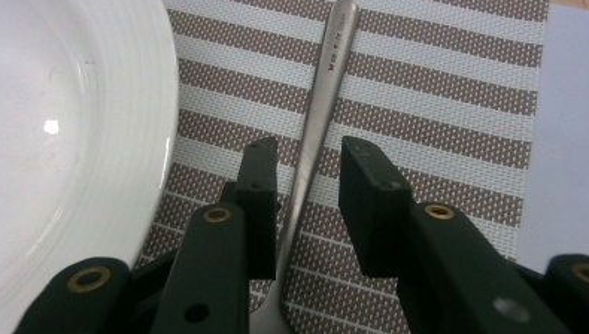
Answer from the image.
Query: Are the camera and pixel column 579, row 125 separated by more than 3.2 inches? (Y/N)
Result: Y.
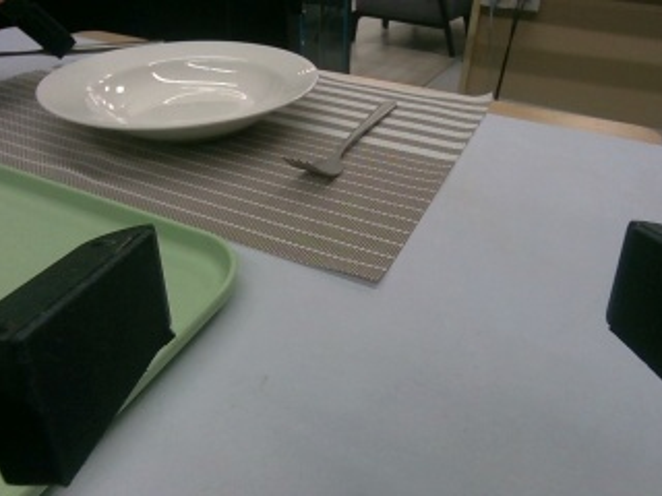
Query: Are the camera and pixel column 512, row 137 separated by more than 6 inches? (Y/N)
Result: Y.
